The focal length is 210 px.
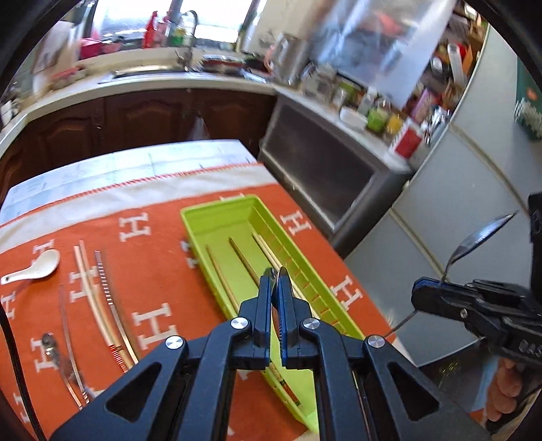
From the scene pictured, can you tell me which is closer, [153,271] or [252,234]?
[153,271]

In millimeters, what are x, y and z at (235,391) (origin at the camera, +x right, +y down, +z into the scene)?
(-36, 168, 169)

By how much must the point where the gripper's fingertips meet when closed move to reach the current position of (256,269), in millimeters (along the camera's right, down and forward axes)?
(-18, 18, 149)

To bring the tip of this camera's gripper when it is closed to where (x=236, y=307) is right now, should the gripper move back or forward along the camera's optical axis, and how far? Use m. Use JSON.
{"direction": "forward", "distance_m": 0.102}

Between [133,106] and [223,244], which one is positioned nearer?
[223,244]

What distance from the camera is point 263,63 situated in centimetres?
93.3

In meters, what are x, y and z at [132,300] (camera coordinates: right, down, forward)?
(-0.161, 0.081, 0.196)

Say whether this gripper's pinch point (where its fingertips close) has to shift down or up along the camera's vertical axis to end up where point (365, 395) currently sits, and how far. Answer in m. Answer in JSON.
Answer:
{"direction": "down", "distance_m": 0.022}

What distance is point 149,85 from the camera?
0.507m

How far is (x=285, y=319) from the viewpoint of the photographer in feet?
0.268

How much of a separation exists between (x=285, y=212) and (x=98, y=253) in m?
0.317

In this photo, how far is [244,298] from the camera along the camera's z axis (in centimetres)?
24.7

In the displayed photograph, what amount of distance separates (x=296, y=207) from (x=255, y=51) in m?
1.210

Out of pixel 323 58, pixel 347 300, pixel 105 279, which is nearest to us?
pixel 105 279

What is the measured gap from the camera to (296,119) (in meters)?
0.769

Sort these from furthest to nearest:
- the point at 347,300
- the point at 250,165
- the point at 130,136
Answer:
the point at 130,136
the point at 250,165
the point at 347,300

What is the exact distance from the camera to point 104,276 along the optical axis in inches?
7.71

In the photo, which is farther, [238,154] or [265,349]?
[238,154]

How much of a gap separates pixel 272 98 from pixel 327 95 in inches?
10.14

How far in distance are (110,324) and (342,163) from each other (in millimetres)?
732

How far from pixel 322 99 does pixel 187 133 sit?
625 millimetres

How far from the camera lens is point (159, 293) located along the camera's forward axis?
0.215 m

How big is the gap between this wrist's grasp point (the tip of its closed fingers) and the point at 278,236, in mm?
160

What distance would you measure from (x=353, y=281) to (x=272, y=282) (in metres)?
0.250

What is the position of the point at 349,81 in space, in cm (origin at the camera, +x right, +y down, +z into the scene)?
(38.3, -71.2, 75.9)

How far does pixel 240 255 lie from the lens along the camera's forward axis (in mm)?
284

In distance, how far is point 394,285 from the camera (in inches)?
23.23
